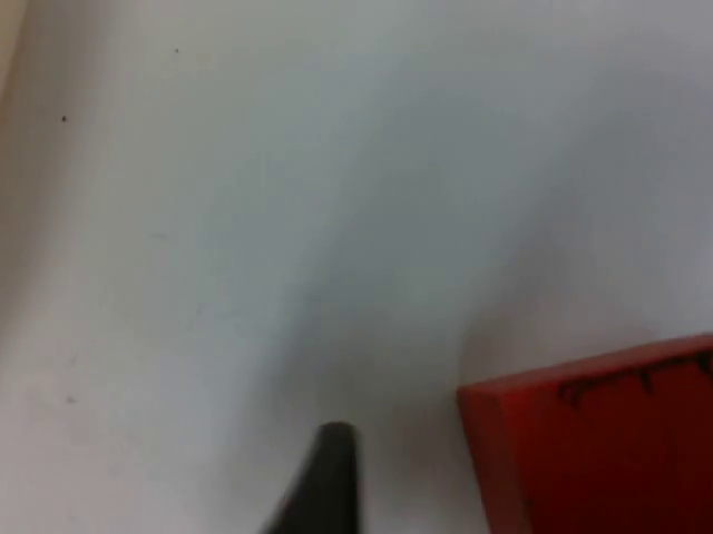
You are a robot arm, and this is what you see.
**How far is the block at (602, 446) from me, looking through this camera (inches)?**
4.0 inches from the camera.

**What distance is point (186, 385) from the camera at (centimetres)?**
That's 15.4 centimetres.

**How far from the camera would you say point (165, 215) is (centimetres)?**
Somewhere near 16.1 centimetres.

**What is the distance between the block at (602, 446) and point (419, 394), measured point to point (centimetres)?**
About 5.7 centimetres apart.

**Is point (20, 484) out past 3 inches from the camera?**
Yes

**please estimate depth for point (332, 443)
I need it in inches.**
I'd estimate 4.1 inches.

